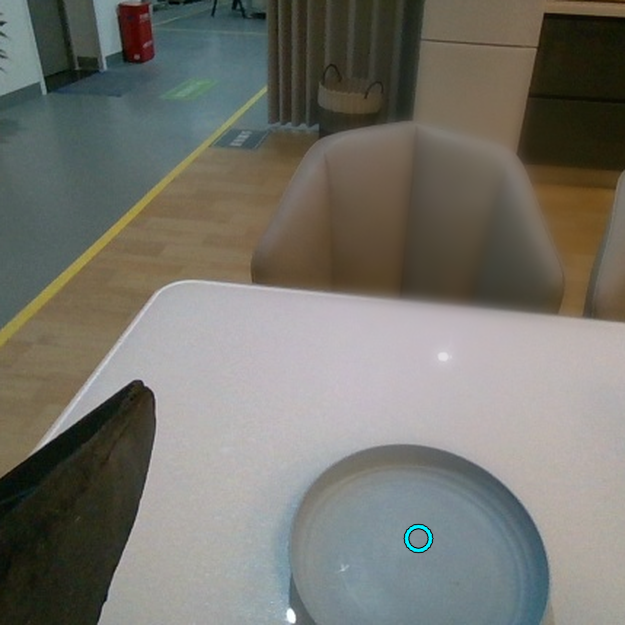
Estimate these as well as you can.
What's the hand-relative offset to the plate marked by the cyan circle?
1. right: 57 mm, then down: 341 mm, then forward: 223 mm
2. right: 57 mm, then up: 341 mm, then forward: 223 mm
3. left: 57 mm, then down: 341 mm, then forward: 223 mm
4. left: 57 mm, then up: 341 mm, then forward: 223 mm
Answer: 1.
